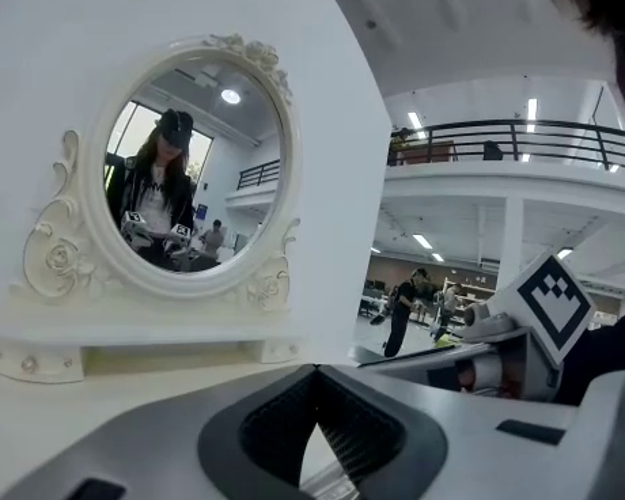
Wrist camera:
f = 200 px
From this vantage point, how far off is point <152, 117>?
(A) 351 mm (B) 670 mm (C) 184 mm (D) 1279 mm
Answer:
A
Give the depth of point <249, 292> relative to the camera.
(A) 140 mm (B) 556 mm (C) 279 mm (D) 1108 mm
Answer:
B
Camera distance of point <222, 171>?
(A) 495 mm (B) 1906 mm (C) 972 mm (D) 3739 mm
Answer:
A
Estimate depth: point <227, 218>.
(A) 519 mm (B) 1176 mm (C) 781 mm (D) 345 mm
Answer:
A
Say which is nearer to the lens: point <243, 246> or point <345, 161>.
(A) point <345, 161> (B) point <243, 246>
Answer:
B
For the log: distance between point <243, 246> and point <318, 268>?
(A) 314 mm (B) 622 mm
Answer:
A
